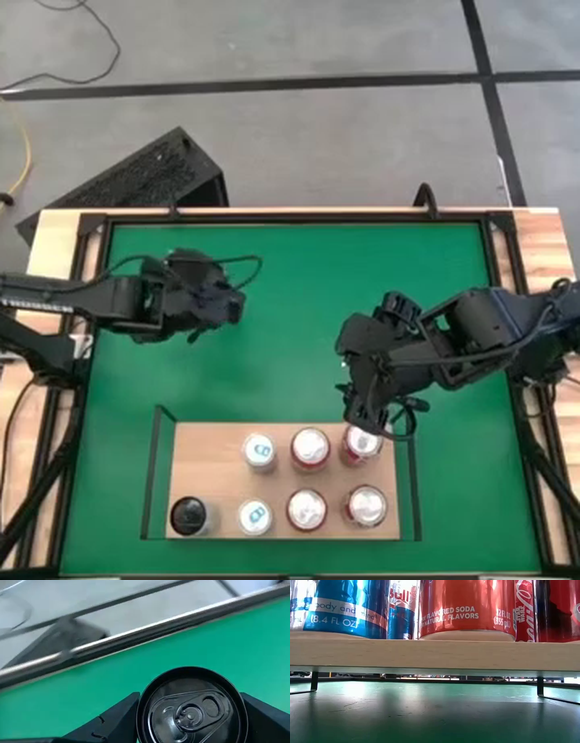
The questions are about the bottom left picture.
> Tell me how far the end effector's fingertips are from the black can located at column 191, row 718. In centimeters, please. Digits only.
1.9
